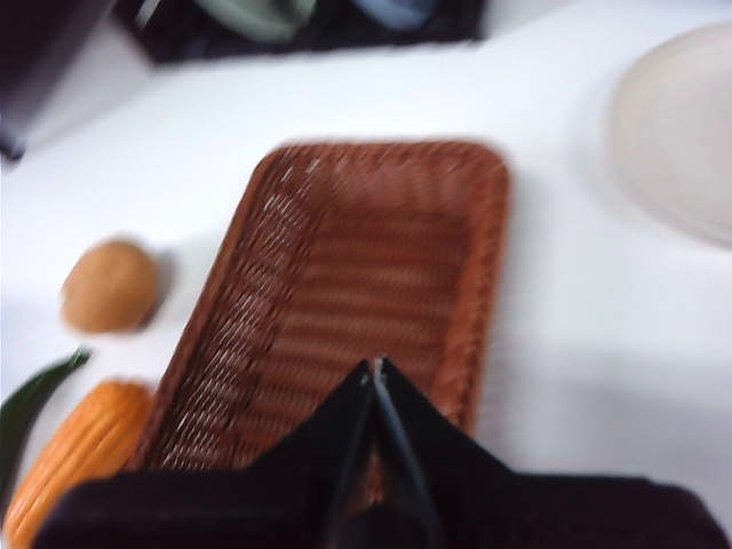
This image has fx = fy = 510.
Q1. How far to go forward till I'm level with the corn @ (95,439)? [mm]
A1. 174 mm along the approach axis.

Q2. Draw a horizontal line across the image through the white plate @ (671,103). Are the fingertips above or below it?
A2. The fingertips appear below the white plate @ (671,103) in the image.

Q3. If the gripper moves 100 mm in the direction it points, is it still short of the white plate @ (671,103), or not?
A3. yes

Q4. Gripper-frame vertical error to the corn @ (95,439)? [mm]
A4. Move 153 mm down.

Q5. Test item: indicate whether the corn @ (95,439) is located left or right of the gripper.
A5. From what I can see, left.

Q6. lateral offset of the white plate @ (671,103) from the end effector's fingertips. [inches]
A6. 8.7 in right, more or less.

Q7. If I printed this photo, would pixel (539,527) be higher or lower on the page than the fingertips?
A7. Pixel (539,527) is lower in the photo.

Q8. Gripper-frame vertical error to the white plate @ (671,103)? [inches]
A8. Move 2.0 in up.

